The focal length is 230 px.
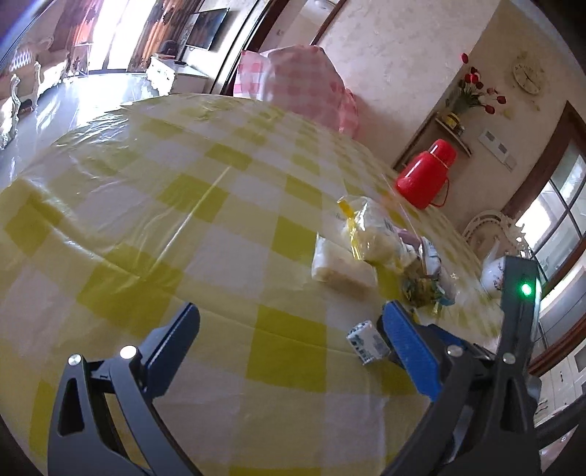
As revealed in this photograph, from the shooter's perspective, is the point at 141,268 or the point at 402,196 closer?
the point at 141,268

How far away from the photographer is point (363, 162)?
0.660m

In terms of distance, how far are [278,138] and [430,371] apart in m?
0.448

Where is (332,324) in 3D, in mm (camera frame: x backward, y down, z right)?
(-170, 67, 32)

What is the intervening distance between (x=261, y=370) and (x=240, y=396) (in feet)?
0.072

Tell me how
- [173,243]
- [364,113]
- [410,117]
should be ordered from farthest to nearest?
[364,113] > [410,117] > [173,243]

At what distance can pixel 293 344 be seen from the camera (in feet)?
0.468

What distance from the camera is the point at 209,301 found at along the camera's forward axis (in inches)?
5.29

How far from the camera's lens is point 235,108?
0.456 m

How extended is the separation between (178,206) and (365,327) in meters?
0.182

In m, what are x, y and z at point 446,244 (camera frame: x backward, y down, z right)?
(-0.551, 0.011, 0.451)

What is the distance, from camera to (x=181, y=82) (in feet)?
6.488

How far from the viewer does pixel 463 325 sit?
286 millimetres

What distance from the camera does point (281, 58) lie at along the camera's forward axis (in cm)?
83.8

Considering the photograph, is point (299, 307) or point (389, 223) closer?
point (299, 307)

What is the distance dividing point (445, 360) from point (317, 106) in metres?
1.214

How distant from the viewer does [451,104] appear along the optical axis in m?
0.956
